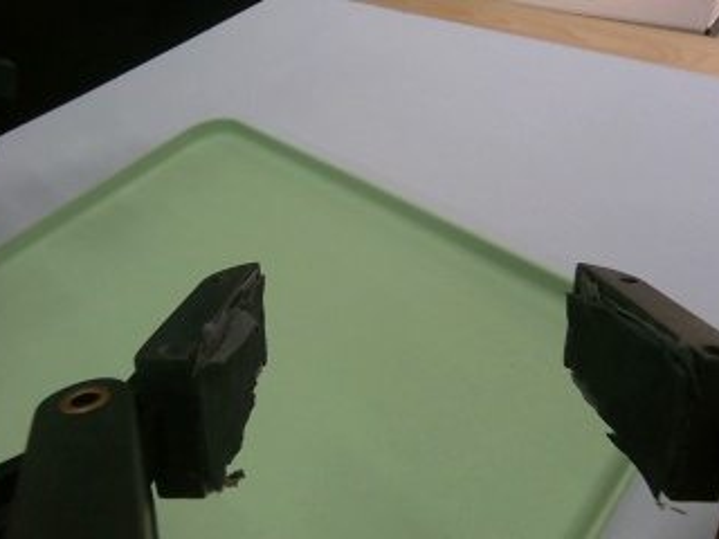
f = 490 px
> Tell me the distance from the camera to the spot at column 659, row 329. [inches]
Looks like 2.9 in.
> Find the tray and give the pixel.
column 349, row 313
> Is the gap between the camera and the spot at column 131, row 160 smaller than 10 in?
no
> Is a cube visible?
no
